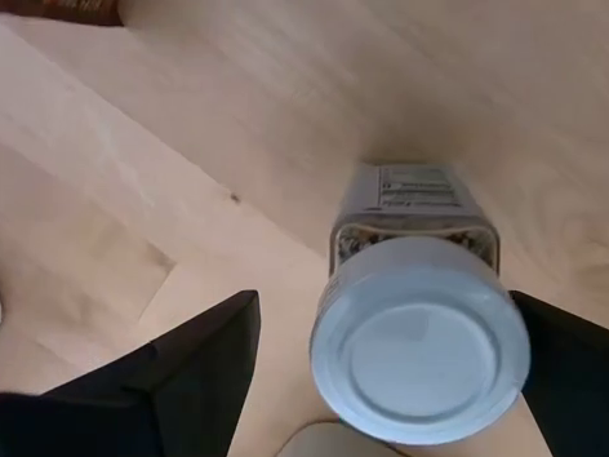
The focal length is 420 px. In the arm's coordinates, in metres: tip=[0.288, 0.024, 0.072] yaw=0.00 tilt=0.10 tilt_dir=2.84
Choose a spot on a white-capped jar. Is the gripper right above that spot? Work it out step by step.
White-capped jar: at (419, 354)
Going straight down, the gripper lands at: (386, 309)
Gap right in the image ≈ 0.007 m
Gap up in the image ≈ 0.005 m (as if seen from straight overhead; perspective puts the point's pixel below the landing spot)
Image right, in the arm's axes = (cos(yaw), sin(yaw)) = (cos(0.00), sin(0.00)) = (1.000, 0.000)
Image up, in the arm's axes = (-sin(yaw), cos(yaw)) = (0.000, 1.000)
Move = gap right × image right + gap up × image up = 0.007 × (1.000, 0.000) + 0.005 × (0.000, 1.000) = (0.007, 0.005) m
New position = tip + move = (0.288, 0.024) + (0.007, 0.005) = (0.295, 0.029) m
Distance to move = √(0.007² + 0.005²) = 0.009 m
Lined up (within 0.02 m)? 0.009 < 0.02, so yes
